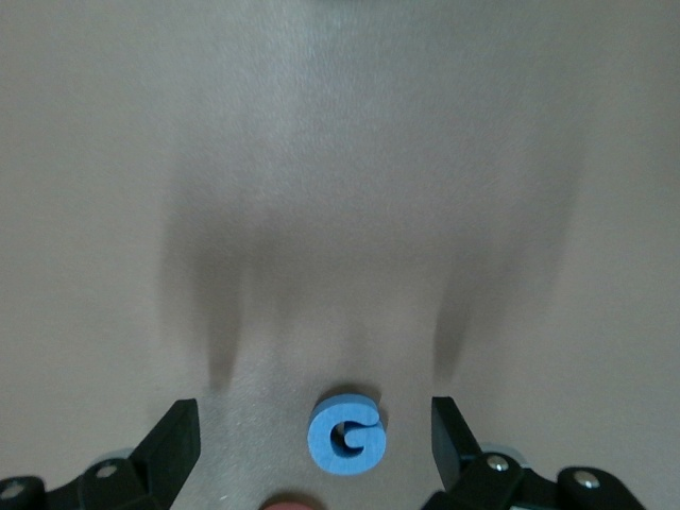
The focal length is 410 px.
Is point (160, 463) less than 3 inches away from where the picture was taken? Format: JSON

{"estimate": false}

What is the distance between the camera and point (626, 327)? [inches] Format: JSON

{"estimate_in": 6.6}

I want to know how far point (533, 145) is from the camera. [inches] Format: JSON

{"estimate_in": 6.1}

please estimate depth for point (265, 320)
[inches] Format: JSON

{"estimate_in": 6.5}

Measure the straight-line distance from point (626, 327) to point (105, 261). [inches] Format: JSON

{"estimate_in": 8.3}

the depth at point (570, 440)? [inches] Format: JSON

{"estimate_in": 6.8}

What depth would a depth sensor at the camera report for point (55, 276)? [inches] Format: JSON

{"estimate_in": 6.3}

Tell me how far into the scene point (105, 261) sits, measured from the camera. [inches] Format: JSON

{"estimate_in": 6.3}

